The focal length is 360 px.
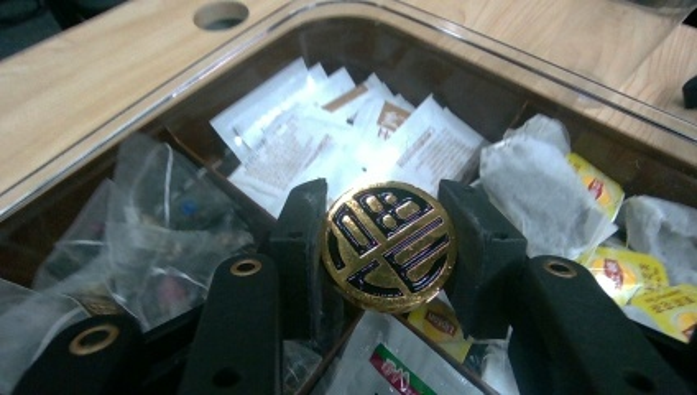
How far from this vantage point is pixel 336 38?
212 mm

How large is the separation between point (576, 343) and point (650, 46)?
0.353 metres

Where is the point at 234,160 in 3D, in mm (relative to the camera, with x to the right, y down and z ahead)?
(-62, -20, 193)

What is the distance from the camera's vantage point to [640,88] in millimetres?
266

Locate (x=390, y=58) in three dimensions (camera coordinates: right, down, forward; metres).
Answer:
(0.025, -0.084, 0.214)

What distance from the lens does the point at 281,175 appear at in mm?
182

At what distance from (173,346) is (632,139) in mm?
190

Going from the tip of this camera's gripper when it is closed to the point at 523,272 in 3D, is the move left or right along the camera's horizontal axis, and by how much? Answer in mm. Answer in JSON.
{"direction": "right", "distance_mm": 27}

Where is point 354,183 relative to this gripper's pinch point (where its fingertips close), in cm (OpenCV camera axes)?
(-0.7, -1.4, 6.1)

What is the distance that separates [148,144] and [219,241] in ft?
0.185

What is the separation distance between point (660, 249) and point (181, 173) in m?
0.212

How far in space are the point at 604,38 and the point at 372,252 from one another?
1.087ft

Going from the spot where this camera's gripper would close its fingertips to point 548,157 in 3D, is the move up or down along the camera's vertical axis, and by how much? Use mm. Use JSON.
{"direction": "up", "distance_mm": 25}

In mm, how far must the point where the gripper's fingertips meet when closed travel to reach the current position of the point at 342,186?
61

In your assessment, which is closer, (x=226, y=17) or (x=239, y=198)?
(x=239, y=198)

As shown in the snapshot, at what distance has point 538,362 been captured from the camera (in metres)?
0.063

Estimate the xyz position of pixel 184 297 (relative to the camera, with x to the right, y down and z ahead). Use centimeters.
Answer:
(-5.8, 3.5, 12.6)

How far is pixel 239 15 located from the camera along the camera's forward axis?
325mm

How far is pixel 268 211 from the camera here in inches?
6.42

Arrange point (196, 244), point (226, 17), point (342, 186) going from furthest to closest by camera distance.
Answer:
point (226, 17) > point (342, 186) > point (196, 244)

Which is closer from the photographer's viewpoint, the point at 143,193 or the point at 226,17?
the point at 143,193

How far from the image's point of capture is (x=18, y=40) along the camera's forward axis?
126.3cm

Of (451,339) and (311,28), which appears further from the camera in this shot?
(311,28)

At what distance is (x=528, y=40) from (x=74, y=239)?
34.0cm

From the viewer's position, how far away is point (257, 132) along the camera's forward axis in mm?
198

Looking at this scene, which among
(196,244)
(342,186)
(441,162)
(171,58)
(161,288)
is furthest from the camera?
(171,58)

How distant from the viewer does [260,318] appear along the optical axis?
58 mm
